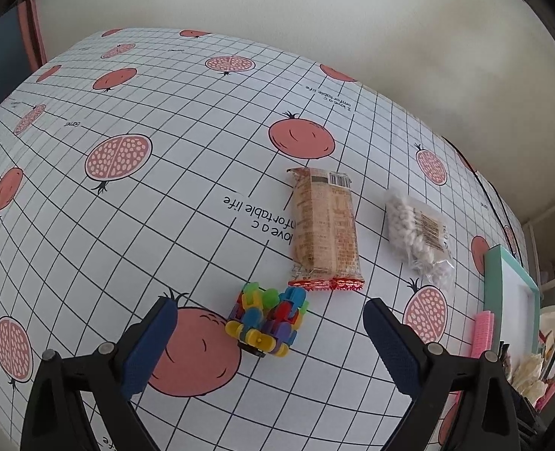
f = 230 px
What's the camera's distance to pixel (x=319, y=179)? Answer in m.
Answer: It's 0.172 meters away.
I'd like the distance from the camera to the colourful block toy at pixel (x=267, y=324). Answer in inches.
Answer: 4.4 inches from the camera.
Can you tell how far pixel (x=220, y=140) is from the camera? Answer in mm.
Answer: Roughly 203 millimeters.
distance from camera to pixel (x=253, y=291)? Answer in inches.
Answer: About 4.8 inches.
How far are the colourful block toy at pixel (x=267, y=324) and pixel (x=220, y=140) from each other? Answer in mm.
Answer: Looks like 166 millimeters.
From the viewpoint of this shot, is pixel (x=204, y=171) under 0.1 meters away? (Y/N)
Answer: N.
